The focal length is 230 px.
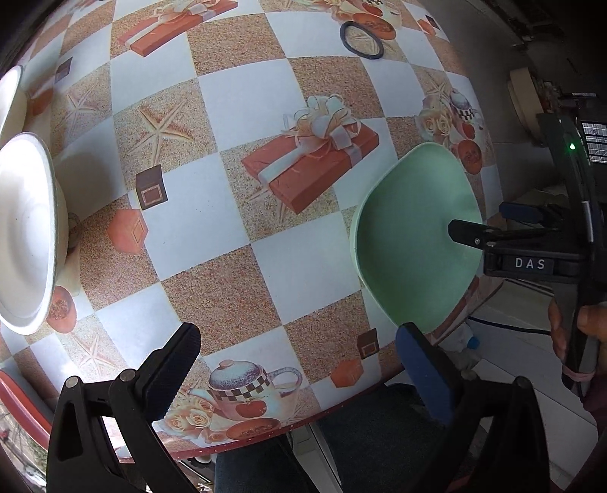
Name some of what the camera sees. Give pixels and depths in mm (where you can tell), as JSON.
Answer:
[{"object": "white bowl", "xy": [22, 235]}, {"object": "green plate", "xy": [413, 247], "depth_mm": 187}, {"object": "red plate", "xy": [19, 398]}]

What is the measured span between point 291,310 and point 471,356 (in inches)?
44.19

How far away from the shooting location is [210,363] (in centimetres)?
16.1

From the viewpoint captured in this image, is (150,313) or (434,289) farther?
(434,289)

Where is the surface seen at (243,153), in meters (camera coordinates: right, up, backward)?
(-0.036, 0.069, -0.141)

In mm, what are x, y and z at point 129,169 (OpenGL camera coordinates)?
(-115, 60, -120)

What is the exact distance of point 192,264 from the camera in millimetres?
145

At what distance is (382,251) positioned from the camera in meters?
0.178

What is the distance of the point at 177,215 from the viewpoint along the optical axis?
0.137 meters

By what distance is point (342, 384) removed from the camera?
0.199 meters

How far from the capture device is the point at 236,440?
0.183m

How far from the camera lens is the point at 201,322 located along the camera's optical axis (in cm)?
15.4

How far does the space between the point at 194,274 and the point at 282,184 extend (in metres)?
0.085

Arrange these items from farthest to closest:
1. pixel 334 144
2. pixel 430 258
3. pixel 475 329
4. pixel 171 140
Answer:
pixel 475 329 > pixel 430 258 > pixel 334 144 > pixel 171 140

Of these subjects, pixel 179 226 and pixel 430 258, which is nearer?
pixel 179 226

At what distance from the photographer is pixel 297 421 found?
0.196 m

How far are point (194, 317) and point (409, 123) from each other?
0.796 feet

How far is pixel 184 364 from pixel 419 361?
0.319 ft
